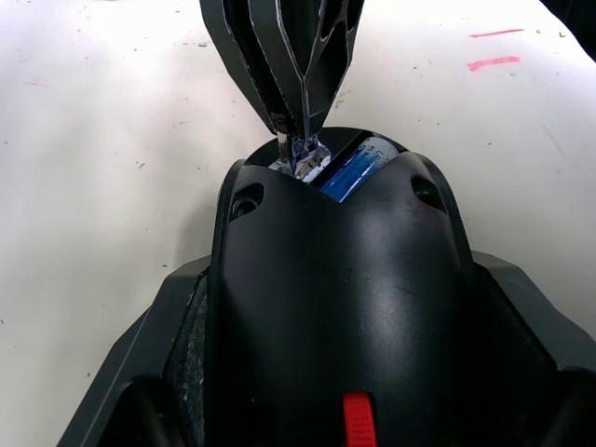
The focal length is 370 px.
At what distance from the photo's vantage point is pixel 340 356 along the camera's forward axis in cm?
7.0

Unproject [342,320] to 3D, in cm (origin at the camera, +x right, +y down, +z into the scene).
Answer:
(0.8, 1.9, 7.2)

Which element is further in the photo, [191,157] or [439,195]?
[191,157]

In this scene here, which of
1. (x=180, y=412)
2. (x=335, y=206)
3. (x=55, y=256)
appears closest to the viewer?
(x=180, y=412)

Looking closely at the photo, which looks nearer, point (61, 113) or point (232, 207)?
point (232, 207)

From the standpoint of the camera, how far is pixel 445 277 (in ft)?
0.253

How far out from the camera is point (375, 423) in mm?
64

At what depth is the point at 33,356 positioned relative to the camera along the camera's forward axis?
9.5 centimetres

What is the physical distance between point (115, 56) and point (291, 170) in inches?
5.13

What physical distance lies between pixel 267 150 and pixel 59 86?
0.123m

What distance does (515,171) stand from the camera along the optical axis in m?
0.113

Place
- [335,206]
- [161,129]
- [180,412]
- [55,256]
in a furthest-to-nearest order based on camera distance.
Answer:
[161,129] > [55,256] > [335,206] > [180,412]

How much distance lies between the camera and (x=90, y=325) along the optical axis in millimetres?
98

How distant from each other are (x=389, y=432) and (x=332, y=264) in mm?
33

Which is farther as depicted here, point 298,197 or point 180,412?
point 298,197

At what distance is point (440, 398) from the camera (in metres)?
0.067

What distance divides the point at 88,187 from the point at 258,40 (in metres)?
0.088

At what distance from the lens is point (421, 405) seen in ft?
0.218

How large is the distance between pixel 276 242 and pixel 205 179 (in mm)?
53

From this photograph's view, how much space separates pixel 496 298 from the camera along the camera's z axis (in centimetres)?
7.1

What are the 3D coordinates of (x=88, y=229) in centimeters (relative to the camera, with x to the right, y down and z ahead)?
(-6.8, 0.2, 11.5)

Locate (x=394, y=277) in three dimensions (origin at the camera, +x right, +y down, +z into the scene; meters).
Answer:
(0.020, 0.011, 0.076)
